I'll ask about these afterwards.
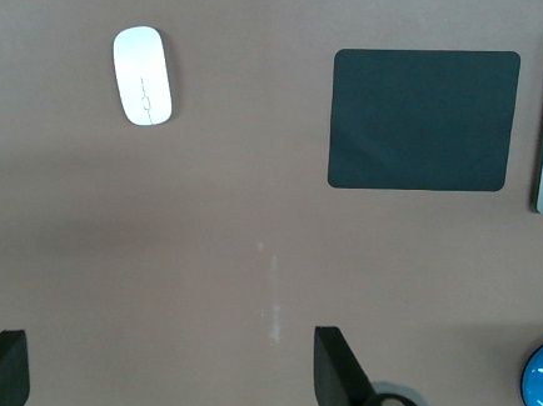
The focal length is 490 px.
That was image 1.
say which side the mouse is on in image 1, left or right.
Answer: Left
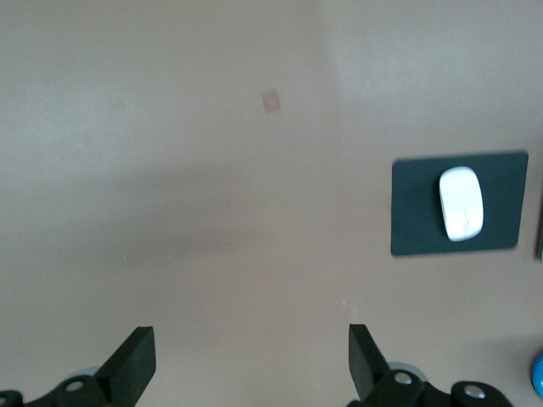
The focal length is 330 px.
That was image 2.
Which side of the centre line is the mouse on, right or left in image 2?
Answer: Right
